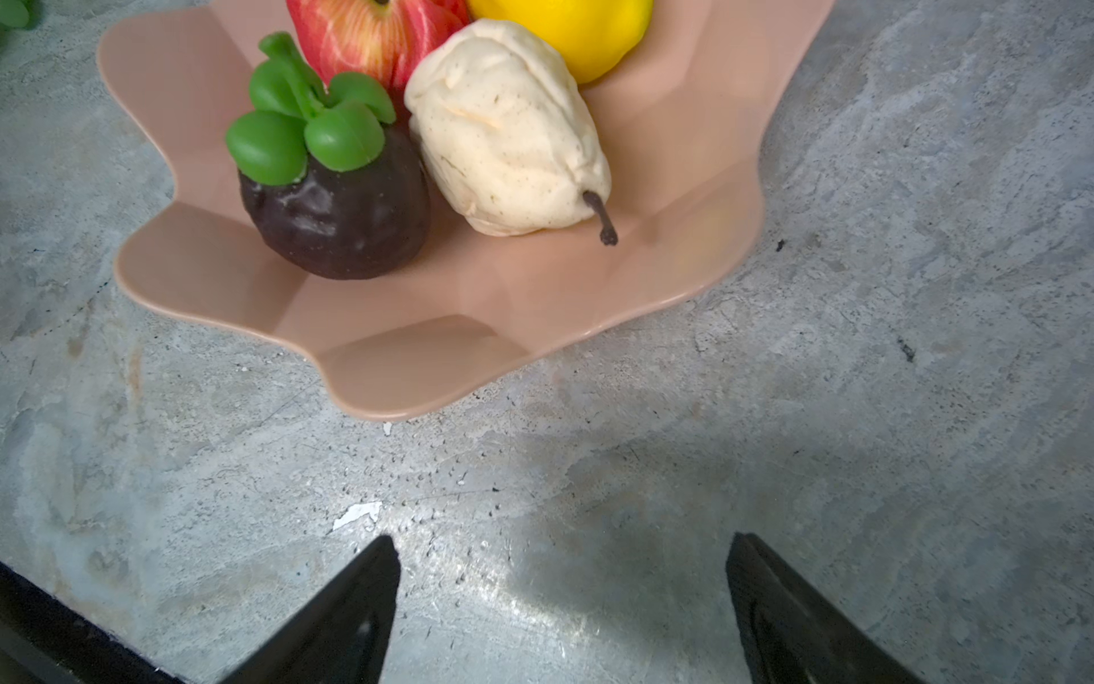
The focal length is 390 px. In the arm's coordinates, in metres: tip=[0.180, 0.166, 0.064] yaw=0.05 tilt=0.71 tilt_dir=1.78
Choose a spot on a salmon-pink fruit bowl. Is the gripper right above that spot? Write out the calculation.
Salmon-pink fruit bowl: at (412, 336)
Spot straight below the gripper: (579, 509)
Error right in the image ≈ -0.052 m
Error up in the image ≈ 0.059 m
Image right, in the arm's axes = (cos(yaw), sin(yaw)) = (cos(0.05), sin(0.05)) = (0.999, 0.050)
Image up, in the arm's axes = (-sin(yaw), cos(yaw)) = (-0.050, 0.999)
Move = error right · image right + error up · image up = -0.052 · (0.999, 0.050) + 0.059 · (-0.050, 0.999) = (-0.055, 0.056) m
Target = tip + move = (0.180, 0.166) + (-0.055, 0.056) = (0.125, 0.222) m
Length of the move = √((-0.055)² + 0.056²) = 0.078 m
Lined up (within 0.02 m)? 0.078 ≥ 0.02, so no
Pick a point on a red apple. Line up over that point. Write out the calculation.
Red apple: at (374, 36)
Spot straight below the gripper: (579, 509)
Error right in the image ≈ -0.061 m
Error up in the image ≈ 0.148 m
Image right, in the arm's axes = (cos(yaw), sin(yaw)) = (cos(0.05), sin(0.05)) = (0.999, 0.050)
Image up, in the arm's axes = (-sin(yaw), cos(yaw)) = (-0.050, 0.999)
Move = error right · image right + error up · image up = -0.061 · (0.999, 0.050) + 0.148 · (-0.050, 0.999) = (-0.068, 0.145) m
Target = tip + move = (0.180, 0.166) + (-0.068, 0.145) = (0.112, 0.311) m
Length of the move = √((-0.068)² + 0.145²) = 0.160 m
Lined up before moving (within 0.02 m)? 0.160 ≥ 0.02, so no
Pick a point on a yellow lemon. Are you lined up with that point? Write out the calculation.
Yellow lemon: at (594, 29)
Spot straight below the gripper: (579, 509)
Error right in the image ≈ 0.013 m
Error up in the image ≈ 0.156 m
Image right, in the arm's axes = (cos(yaw), sin(yaw)) = (cos(0.05), sin(0.05)) = (0.999, 0.050)
Image up, in the arm's axes = (-sin(yaw), cos(yaw)) = (-0.050, 0.999)
Move = error right · image right + error up · image up = 0.013 · (0.999, 0.050) + 0.156 · (-0.050, 0.999) = (0.005, 0.156) m
Target = tip + move = (0.180, 0.166) + (0.005, 0.156) = (0.185, 0.322) m
Length of the move = √(0.005² + 0.156²) = 0.156 m
Lined up (within 0.02 m)? 0.156 ≥ 0.02, so no
